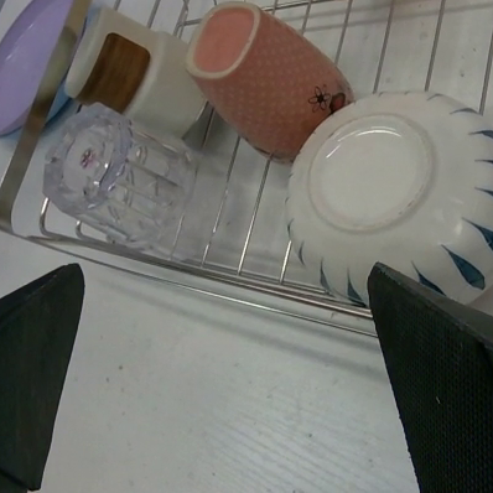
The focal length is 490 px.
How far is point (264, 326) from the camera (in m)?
0.302
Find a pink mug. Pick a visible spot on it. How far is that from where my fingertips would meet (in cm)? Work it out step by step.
Where the fingertips would meet: pixel (222, 262), depth ≈ 14.9 cm
Pink mug: pixel (261, 74), depth ≈ 23.0 cm
Forward = object depth − fingertip depth = 23.0 − 14.9 = 8.1 cm
Right of the fingertips ≈ 1.8 cm
Down from the fingertips ≈ -7.9 cm
Total distance = √(forward² + right² + down²) = √(8.1² + 1.8² + (-7.9)²) = 11.5 cm
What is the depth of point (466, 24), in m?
0.289
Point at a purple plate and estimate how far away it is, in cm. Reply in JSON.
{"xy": [14, 74], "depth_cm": 60.9}
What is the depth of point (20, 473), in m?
0.104
